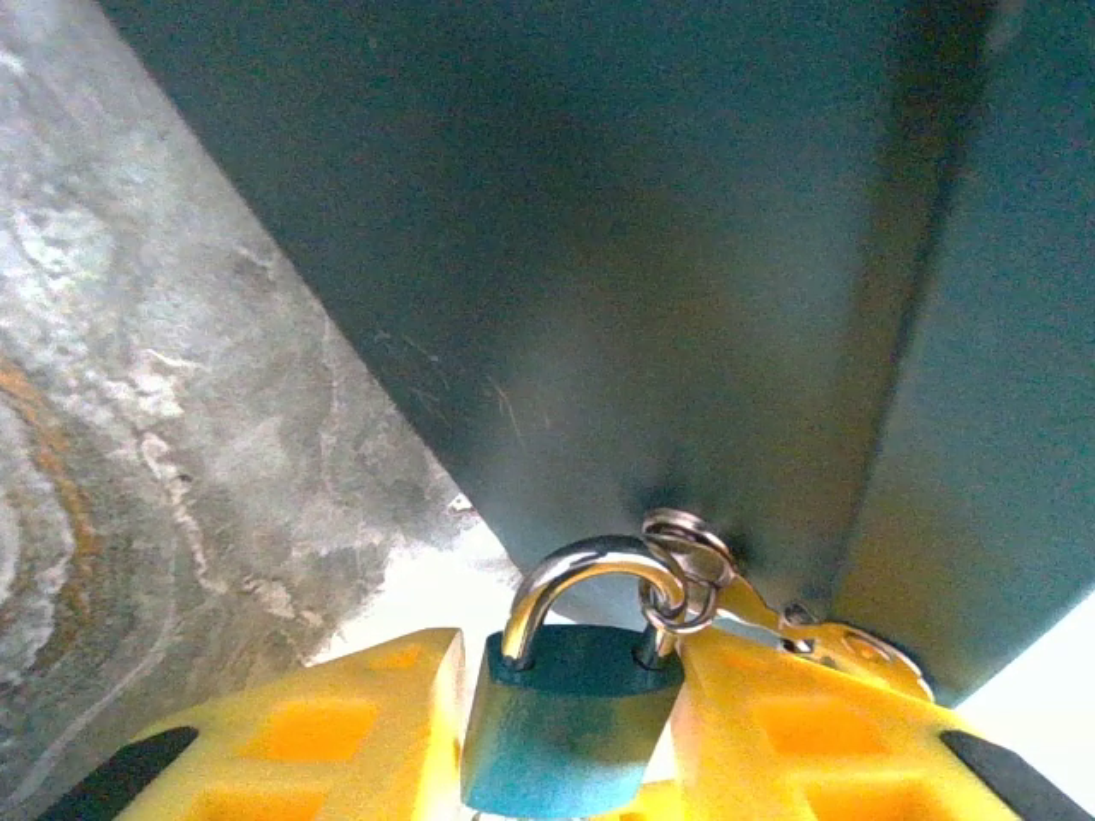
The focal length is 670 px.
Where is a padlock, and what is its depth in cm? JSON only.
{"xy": [572, 705], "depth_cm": 7.9}
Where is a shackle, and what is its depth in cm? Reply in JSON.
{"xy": [603, 555], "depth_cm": 7.6}
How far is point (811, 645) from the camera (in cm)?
8.4
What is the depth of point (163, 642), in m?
0.072
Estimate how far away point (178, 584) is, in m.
0.072
